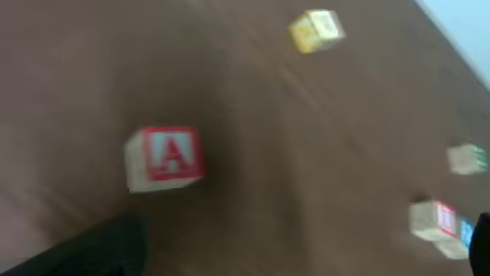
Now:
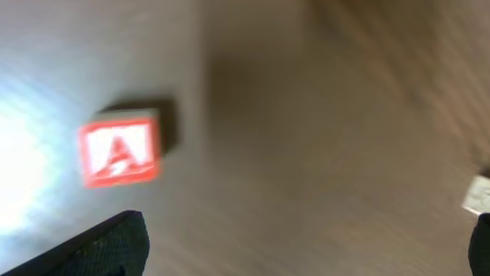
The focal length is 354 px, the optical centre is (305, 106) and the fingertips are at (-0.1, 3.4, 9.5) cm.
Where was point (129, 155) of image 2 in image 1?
[179, 156]
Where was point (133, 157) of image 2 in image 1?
[182, 158]
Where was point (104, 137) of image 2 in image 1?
[161, 136]
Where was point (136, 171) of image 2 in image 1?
[184, 171]
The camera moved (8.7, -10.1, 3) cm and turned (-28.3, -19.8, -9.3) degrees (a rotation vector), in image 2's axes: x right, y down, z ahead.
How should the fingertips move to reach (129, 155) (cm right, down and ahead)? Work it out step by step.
In image 1: (179, 156)
Lens distortion: small
Without the rotation = (179, 156) rotated by (28.3, 19.8, 9.3) degrees = (313, -35)
Parallax in y = -35 - 155 = -190 px
Pixels from centre = -35 - 106 = -141 px
Depth = (focal length * move down - pixels from centre * move ahead) / parallax = (354 * (-10.1) - (-141) * 3) / (-190) = (-3575.4 - (-423)) / (-190) = -3152.4 / (-190) = 16.6 cm
Right of the camera = (x - centre x) * depth / focal length = (129 - 305) * 16.6 / 354 = -8.3 cm
Down from the camera = (y - centre y) * depth / focal length = (155 - 106) * 16.6 / 354 = 2.3 cm
Offset = (right, down, depth) - fingertips = (-8.3, 2.3, 16.6) - (-0.1, 3.4, 9.5) = (-8.2, -1.1, 7.1) cm
Would closing now pinch that exact spot? no
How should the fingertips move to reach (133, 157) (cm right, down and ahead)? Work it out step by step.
In image 1: (182, 158)
Lens distortion: small
Without the rotation = (182, 158) rotated by (28.3, 19.8, 9.3) degrees = (315, -32)
Parallax in y = -32 - 157 = -189 px
Pixels from centre = -32 - 106 = -138 px
Depth = (focal length * move down - pixels from centre * move ahead) / parallax = (354 * (-10.1) - (-138) * 3) / (-189) = (-3575.4 - (-414)) / (-189) = -3161.4 / (-189) = 16.7 cm
Right of the camera = (x - centre x) * depth / focal length = (133 - 305) * 16.7 / 354 = -8.1 cm
Down from the camera = (y - centre y) * depth / focal length = (157 - 106) * 16.7 / 354 = 2.4 cm
Offset = (right, down, depth) - fingertips = (-8.1, 2.4, 16.7) - (-0.1, 3.4, 9.5) = (-8.0, -1.0, 7.2) cm
Would closing now pinch that exact spot? no
